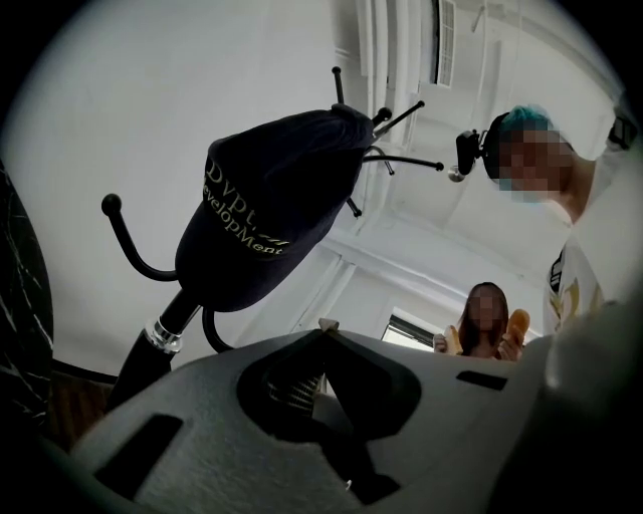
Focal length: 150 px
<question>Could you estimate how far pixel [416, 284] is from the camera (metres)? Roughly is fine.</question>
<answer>1.3</answer>
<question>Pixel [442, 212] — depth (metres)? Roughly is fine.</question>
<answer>1.8</answer>
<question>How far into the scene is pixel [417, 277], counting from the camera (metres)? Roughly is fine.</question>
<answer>1.3</answer>
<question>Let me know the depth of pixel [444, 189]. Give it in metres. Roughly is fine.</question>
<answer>1.5</answer>
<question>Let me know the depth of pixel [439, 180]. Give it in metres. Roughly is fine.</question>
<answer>1.5</answer>
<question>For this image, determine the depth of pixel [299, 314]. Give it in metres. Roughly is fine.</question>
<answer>1.4</answer>
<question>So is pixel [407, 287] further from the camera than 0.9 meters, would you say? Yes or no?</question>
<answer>yes</answer>
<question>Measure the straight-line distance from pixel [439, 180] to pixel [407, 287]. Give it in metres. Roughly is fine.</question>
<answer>1.4</answer>
